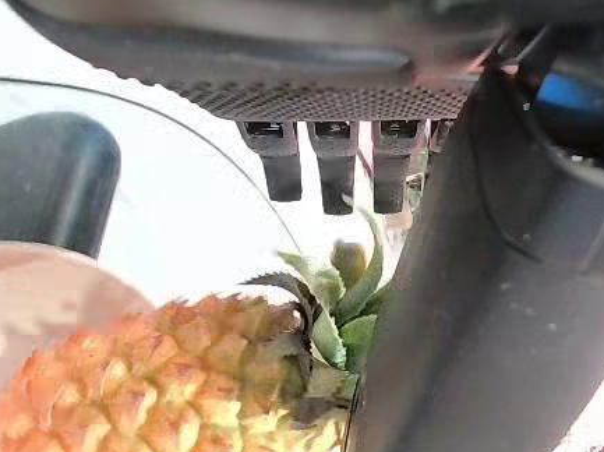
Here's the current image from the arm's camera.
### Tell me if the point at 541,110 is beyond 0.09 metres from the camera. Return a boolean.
false

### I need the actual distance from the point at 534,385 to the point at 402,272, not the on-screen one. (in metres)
0.027 metres

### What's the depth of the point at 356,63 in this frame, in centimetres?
6.2 centimetres

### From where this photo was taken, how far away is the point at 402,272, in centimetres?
7.3 centimetres

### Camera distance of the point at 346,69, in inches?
2.5 inches

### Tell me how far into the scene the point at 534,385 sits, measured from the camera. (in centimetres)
5.9 centimetres

